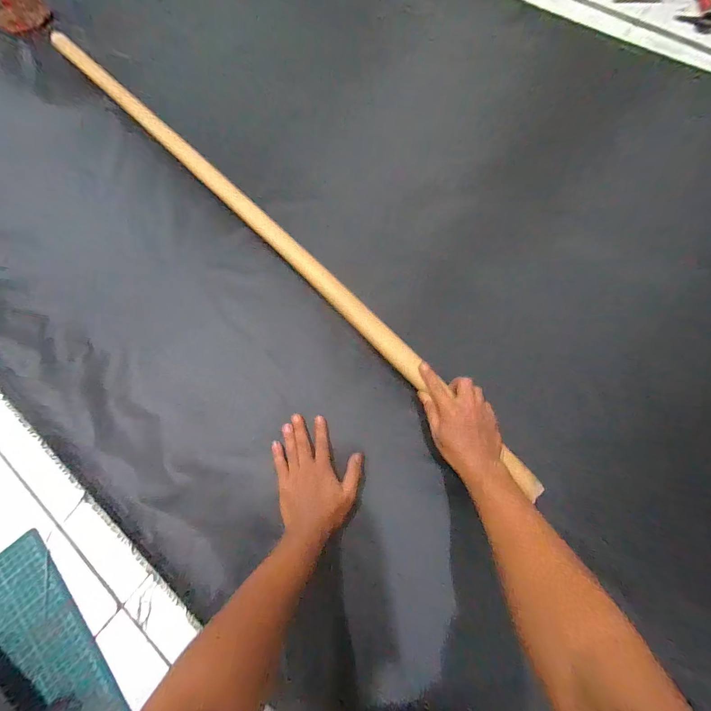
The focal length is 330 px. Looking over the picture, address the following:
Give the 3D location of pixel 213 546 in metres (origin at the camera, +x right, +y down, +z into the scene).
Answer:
(-0.203, 0.273, 0.473)

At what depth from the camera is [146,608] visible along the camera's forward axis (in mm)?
449

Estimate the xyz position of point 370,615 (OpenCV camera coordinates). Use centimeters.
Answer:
(2.0, 35.2, 44.9)

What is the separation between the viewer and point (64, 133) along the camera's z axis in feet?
2.648

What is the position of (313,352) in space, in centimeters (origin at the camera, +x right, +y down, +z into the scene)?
(-7.4, -0.6, 58.5)

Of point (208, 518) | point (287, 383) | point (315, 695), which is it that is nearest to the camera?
point (315, 695)

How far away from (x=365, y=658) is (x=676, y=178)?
102.9 centimetres

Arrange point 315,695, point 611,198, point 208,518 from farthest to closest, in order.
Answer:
point 611,198 > point 208,518 > point 315,695

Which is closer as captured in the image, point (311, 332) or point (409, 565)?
point (409, 565)

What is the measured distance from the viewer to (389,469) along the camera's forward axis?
51.3 cm

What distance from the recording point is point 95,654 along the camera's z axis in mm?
431

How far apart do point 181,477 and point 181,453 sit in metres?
0.037

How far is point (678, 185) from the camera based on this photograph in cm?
67.8

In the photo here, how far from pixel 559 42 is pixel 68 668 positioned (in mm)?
1691

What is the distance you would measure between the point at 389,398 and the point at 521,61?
3.714 ft

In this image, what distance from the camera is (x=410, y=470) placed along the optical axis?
19.94 inches

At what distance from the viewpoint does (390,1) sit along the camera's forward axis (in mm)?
1094

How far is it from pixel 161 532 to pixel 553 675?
47.9 cm

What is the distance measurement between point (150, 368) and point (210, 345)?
4.17 inches

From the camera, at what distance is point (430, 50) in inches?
42.40

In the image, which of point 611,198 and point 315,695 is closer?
point 315,695

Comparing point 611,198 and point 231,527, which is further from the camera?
point 611,198

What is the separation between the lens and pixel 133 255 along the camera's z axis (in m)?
0.682
